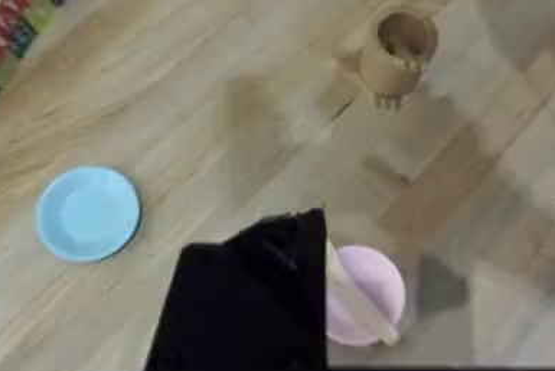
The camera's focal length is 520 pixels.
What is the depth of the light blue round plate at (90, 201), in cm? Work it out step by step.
Actual size ≈ 8.0 cm
Edges: (36, 214), (140, 214)
Size in the image = 140 - 36 = 104 px
Distance from the camera = focal length * actual size / size in the image = 520 * 8.0 / 104 = 40.0 cm
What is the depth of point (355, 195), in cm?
45.4
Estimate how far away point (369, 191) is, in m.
0.456
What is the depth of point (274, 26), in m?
0.490
